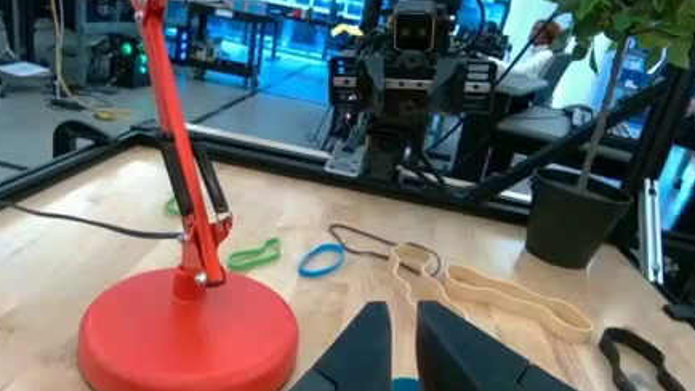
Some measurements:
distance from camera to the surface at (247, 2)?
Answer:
about 4.4 m
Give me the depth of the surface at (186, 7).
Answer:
about 4.4 m
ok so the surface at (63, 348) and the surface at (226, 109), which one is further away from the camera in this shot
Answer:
the surface at (226, 109)
